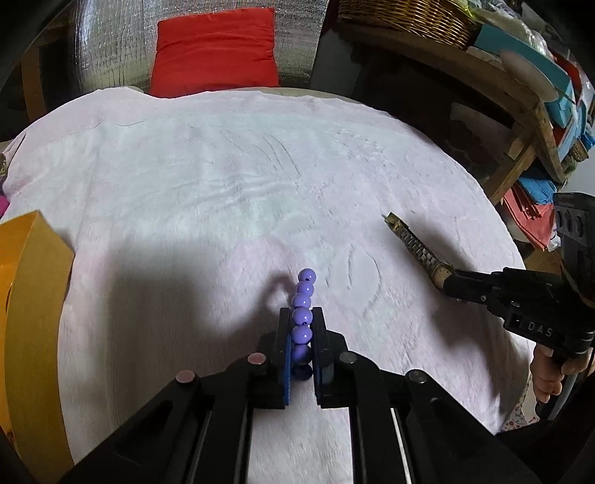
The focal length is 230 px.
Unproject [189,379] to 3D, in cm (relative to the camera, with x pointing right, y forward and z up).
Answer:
(-3.7, 6.4, -4.2)

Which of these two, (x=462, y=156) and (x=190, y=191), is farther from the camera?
(x=462, y=156)

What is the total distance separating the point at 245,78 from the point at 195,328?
0.687 meters

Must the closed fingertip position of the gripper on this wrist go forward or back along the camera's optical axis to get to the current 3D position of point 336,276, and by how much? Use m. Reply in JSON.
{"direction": "forward", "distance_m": 0.034}

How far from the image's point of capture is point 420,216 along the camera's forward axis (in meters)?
0.231

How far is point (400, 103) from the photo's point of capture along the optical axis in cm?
70.3

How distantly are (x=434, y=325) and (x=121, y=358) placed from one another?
0.230 metres

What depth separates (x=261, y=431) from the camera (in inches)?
3.94

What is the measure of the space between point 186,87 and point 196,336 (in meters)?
0.661

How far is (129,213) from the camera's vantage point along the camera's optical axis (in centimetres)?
16.4

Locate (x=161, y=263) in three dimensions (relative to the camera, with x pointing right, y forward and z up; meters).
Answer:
(-0.097, 0.145, -0.006)

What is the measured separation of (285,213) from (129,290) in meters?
0.137

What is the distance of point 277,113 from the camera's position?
0.322 meters

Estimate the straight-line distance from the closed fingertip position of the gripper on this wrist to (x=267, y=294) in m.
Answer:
0.028

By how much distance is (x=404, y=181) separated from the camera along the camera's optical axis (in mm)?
265

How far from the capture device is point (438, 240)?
0.707ft

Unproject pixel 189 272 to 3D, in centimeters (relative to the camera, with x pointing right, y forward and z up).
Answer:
(-7.4, 14.6, -1.1)

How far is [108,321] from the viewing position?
113mm

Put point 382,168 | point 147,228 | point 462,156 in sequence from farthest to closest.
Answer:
point 462,156, point 382,168, point 147,228

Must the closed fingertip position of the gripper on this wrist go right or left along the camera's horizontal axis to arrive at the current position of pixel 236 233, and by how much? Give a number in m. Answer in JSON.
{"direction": "left", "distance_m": 0.046}

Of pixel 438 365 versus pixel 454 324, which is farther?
pixel 454 324

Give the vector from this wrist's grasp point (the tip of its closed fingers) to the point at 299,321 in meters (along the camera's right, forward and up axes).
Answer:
(0.002, -0.029, 0.005)

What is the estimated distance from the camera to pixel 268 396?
67 mm

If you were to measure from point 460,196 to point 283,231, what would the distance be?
0.301 m

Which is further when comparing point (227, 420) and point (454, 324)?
point (454, 324)

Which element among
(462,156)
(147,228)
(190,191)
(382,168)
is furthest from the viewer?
(462,156)

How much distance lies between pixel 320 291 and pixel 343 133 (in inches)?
10.70
